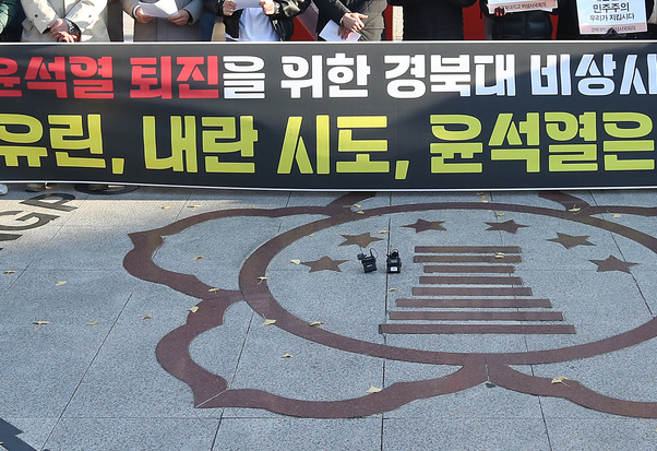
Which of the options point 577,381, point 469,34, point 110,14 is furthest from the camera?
point 469,34

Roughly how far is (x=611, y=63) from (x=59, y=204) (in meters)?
3.56

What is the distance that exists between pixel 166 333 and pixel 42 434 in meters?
0.96

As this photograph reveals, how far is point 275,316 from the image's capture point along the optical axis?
5.49 m

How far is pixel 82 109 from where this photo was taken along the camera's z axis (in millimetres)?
7122

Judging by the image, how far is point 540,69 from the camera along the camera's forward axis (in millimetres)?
6880

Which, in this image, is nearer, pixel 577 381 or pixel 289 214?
pixel 577 381

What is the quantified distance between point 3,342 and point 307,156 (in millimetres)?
2429

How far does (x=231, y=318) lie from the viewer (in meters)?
5.47

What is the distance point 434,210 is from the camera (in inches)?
273

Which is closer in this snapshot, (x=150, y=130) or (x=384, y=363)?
(x=384, y=363)

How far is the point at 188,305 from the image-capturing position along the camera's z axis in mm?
5623

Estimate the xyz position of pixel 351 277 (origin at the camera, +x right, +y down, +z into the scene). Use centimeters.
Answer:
(13, 27, 592)

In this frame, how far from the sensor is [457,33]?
25.4 feet

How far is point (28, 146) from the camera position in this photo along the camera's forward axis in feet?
23.7

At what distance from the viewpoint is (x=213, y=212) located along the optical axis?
6966 millimetres

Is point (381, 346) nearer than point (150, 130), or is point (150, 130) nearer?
point (381, 346)

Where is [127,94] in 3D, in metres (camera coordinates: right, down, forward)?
(-1.25, -0.82, 7.06)

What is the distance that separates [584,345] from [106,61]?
354 cm

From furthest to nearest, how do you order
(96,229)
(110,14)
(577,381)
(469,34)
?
(469,34), (110,14), (96,229), (577,381)

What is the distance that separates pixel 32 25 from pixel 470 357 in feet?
13.1

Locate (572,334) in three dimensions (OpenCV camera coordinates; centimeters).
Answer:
(112, 50, 519)

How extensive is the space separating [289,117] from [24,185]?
182cm
